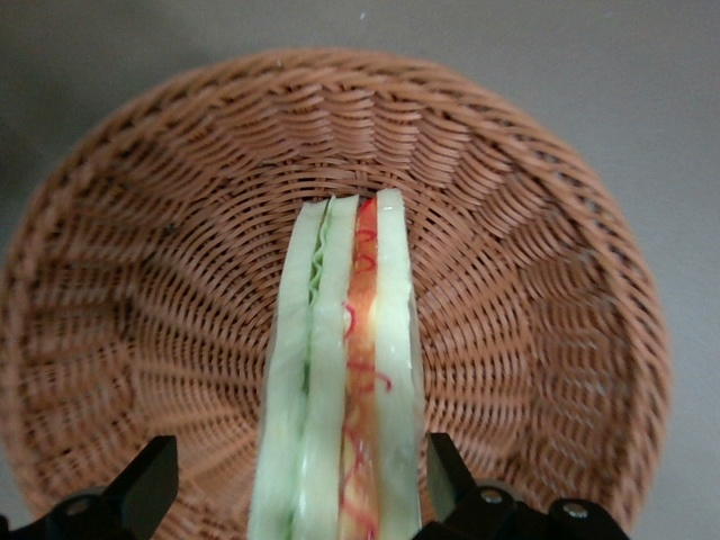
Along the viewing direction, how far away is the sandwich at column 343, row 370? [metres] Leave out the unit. 0.147
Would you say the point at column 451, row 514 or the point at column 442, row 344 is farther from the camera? point at column 442, row 344
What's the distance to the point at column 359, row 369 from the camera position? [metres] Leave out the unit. 0.147
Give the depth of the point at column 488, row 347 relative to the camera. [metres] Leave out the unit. 0.221
